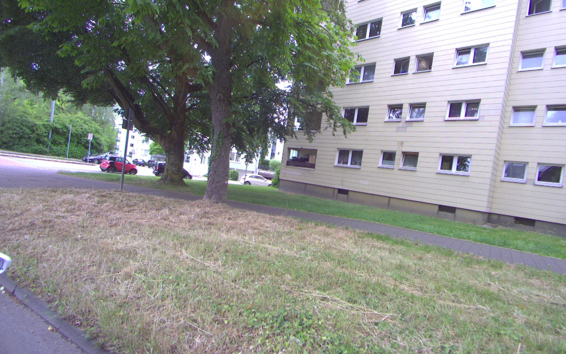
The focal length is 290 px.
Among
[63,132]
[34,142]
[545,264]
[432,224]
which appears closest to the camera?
[545,264]

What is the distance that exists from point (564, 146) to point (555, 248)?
7.08 metres

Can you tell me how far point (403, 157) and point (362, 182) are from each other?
2750 mm

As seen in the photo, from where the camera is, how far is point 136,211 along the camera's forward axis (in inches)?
266

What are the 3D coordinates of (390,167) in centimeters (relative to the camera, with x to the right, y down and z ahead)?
(619, -97, 1703)

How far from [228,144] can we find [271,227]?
2918 mm

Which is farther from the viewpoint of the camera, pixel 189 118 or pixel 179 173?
pixel 189 118

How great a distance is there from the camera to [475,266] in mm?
5455

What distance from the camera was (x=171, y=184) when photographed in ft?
48.8

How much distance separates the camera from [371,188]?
57.4 ft

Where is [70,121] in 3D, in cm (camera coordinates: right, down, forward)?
(-2827, -808, 3846)

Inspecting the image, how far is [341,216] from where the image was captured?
11.0m

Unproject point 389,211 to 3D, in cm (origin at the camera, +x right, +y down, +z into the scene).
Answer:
(541, 133, 1492)

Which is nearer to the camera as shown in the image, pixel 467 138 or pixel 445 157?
pixel 467 138

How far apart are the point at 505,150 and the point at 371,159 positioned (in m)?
6.56

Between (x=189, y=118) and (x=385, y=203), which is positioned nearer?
(x=385, y=203)

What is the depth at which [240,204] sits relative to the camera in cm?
1138

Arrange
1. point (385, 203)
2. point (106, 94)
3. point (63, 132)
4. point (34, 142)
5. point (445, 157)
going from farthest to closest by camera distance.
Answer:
point (63, 132) → point (34, 142) → point (385, 203) → point (445, 157) → point (106, 94)

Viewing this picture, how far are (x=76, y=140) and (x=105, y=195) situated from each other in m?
38.3

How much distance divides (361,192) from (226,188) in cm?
1190

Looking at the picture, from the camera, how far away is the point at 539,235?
39.0 feet

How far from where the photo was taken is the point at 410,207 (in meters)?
16.0

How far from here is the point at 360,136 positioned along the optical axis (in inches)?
719
